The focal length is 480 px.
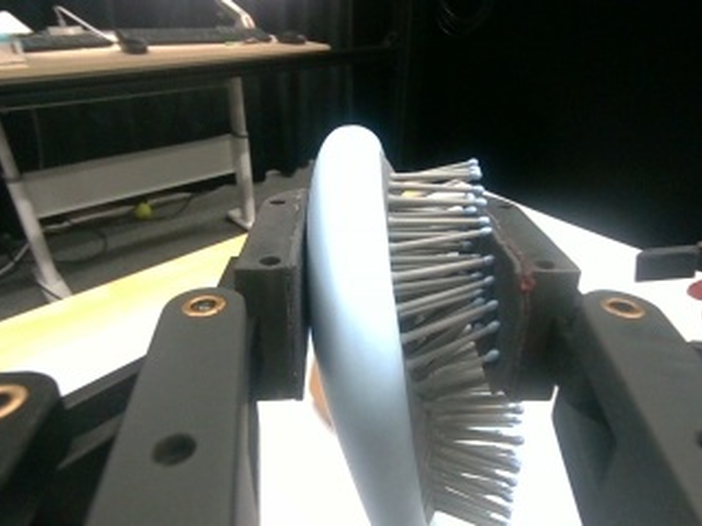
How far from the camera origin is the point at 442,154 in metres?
1.626

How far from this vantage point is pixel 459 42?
145.3 centimetres

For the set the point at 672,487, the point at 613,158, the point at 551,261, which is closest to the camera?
the point at 672,487

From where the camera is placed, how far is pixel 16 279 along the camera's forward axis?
161.8cm

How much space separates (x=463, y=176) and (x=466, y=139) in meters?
1.505

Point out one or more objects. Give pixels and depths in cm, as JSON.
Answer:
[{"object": "hairbrush", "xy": [369, 329], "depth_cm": 8.5}]

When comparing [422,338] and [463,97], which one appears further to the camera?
[463,97]

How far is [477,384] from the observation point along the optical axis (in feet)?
0.321

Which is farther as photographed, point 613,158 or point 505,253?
point 613,158

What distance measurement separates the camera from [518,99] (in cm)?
134.8

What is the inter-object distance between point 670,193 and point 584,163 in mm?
222

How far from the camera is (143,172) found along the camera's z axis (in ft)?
5.562

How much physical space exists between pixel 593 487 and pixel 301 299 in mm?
57

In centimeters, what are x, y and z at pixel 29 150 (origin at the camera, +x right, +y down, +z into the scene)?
(-103.6, -36.5, 155.3)

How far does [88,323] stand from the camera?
420mm

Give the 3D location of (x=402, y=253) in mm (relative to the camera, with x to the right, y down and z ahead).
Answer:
(11, -2, 102)

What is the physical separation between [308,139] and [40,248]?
55.55 inches

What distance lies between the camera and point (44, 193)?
1.515m
